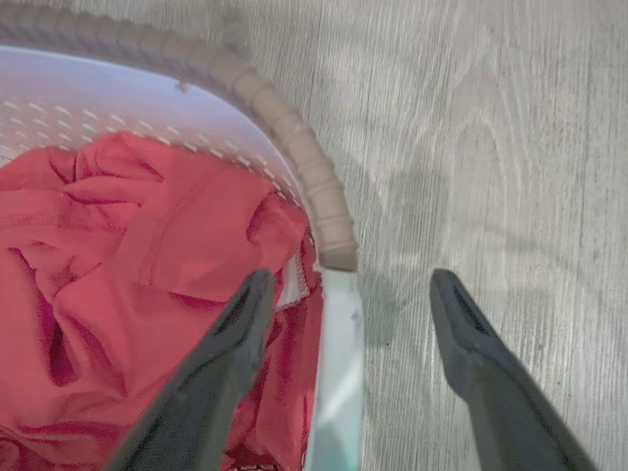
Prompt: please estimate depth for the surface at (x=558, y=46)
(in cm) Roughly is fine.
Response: 23 centimeters

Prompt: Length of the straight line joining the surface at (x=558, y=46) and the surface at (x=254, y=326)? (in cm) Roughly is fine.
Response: 27 centimeters

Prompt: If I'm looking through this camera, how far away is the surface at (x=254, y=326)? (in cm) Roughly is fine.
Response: 9 centimeters

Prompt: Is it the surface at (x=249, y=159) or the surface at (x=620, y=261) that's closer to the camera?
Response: The surface at (x=249, y=159)

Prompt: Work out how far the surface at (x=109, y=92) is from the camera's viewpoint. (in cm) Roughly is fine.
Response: 14 centimeters

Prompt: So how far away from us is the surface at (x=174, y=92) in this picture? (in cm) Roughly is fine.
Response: 13 centimeters

